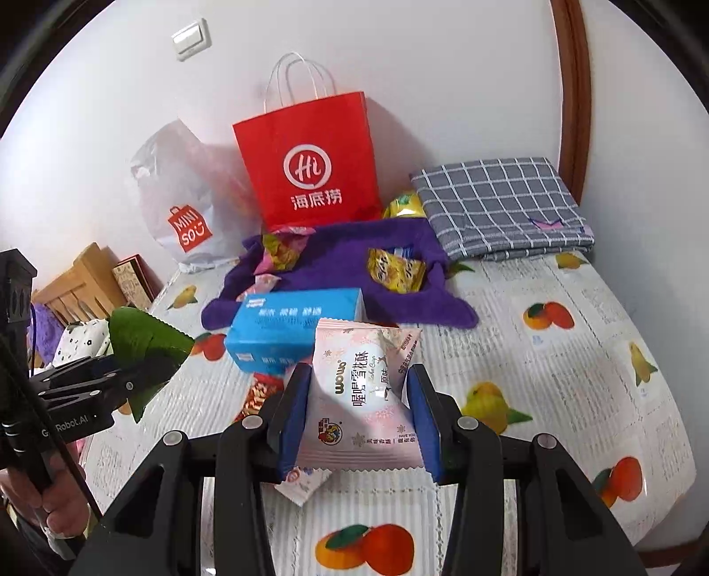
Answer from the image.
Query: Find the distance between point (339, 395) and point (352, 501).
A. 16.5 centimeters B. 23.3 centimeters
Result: A. 16.5 centimeters
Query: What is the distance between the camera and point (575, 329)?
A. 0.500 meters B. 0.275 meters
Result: B. 0.275 meters
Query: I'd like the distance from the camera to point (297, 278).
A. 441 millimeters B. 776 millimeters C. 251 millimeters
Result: A. 441 millimeters
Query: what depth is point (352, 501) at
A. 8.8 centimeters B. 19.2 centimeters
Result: B. 19.2 centimeters
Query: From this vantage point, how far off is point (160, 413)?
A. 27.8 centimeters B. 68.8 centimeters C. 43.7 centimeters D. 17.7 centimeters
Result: A. 27.8 centimeters
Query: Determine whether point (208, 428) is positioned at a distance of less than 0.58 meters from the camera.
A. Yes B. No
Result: A. Yes
